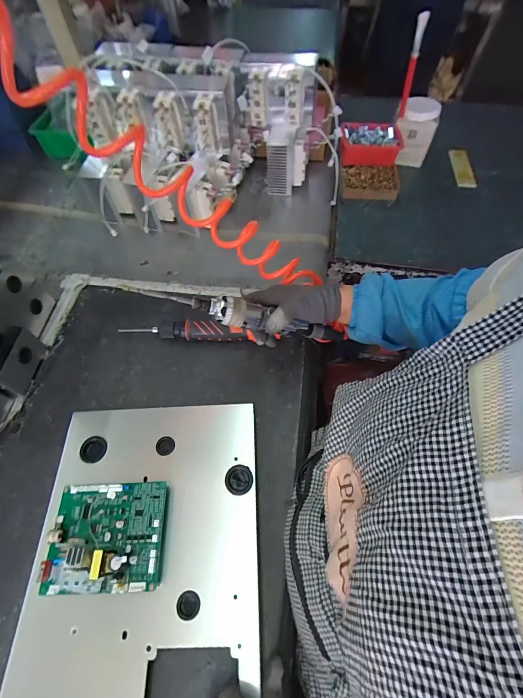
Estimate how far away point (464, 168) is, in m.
0.968
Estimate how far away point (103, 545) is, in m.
0.410
